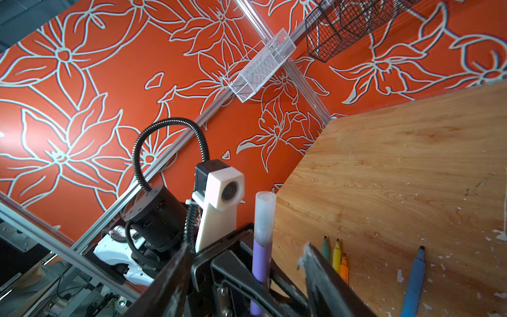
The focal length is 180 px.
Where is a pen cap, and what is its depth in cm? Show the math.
Pixel: (264, 197)
Edge pixels: (263, 246), (266, 191)
Apparent size = sqrt((266 - 263)**2 + (246 - 191)**2) = 55 px
Real size ~ 4.0 cm
Distance from the camera = focal length * real size / apparent size = 180 * 4.0 / 55 = 13.1 cm
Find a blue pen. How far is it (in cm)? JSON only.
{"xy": [414, 288], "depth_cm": 26.5}
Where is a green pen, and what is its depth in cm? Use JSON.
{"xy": [324, 243], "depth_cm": 42.2}
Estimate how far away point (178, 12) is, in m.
0.68
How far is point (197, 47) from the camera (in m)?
0.70
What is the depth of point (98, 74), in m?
0.59
